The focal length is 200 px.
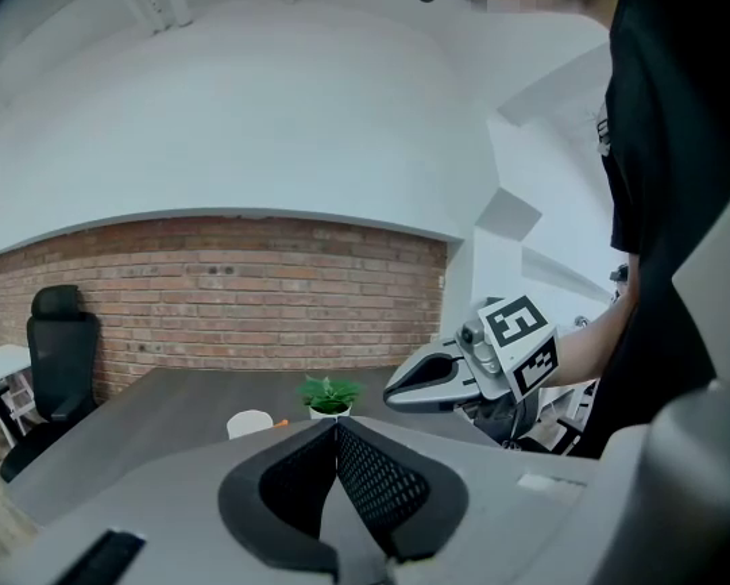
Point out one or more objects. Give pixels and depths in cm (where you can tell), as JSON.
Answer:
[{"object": "black office chair", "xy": [60, 351]}, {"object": "brick wall", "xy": [219, 306], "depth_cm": 72.6}]

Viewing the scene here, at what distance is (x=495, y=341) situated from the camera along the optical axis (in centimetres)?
18.8

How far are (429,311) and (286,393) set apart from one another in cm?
80.3

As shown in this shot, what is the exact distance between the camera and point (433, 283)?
1076 mm

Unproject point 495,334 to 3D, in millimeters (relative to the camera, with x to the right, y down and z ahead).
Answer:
(136, 41, 193)

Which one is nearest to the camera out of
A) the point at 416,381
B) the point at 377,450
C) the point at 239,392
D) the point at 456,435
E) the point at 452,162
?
the point at 377,450

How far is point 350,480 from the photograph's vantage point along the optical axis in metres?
0.07

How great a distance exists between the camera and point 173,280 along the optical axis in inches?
25.50

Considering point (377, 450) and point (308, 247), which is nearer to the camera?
point (377, 450)

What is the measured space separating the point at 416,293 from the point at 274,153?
35.00 inches

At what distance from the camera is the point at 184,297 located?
66.9 cm

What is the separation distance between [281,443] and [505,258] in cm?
122.5

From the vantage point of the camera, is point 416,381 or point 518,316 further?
point 416,381

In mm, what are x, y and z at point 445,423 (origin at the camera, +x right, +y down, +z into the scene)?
(262, 398, 547)

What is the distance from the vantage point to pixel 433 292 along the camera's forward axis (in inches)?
42.46

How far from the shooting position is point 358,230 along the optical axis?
3.027ft

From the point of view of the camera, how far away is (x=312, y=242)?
0.85 meters

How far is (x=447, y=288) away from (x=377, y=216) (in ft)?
1.81
